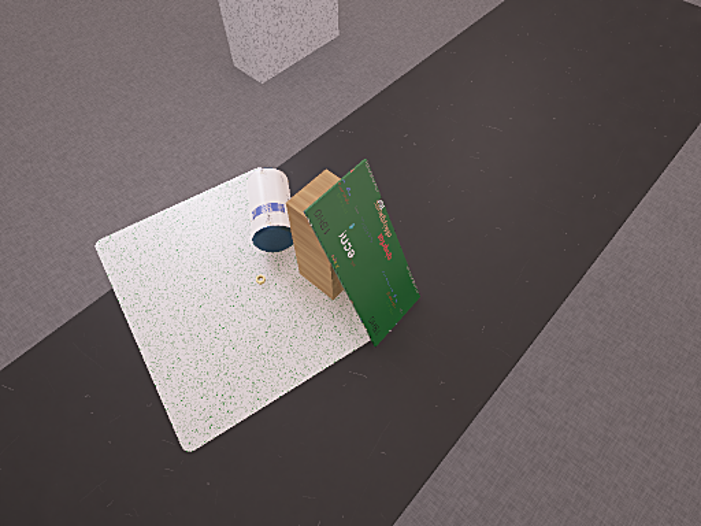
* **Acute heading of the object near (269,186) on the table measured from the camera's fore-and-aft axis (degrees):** 11°
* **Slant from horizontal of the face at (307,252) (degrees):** 90°
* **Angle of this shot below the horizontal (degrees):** 58°
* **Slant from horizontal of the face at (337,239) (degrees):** 62°
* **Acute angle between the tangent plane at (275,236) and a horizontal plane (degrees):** 89°
